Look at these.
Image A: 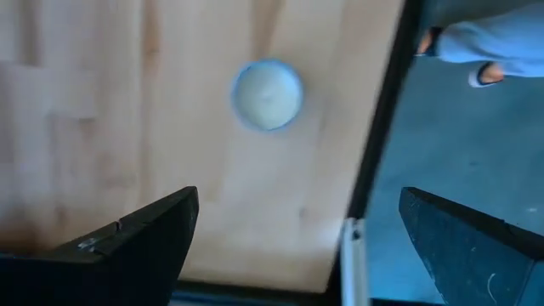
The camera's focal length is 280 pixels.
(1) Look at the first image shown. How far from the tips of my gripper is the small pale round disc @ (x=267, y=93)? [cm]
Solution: 14.7 cm.
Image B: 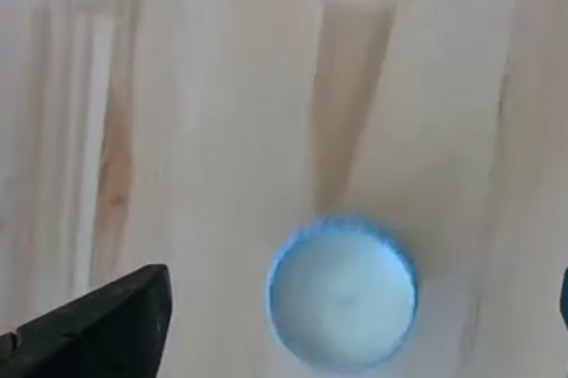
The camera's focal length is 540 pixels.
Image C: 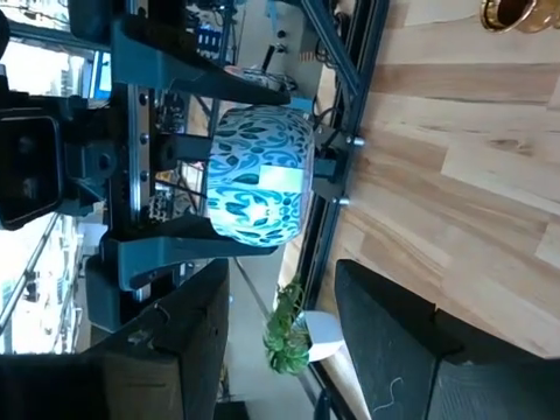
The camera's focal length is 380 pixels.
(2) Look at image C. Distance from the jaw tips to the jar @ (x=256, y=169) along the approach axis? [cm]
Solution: 4.4 cm.
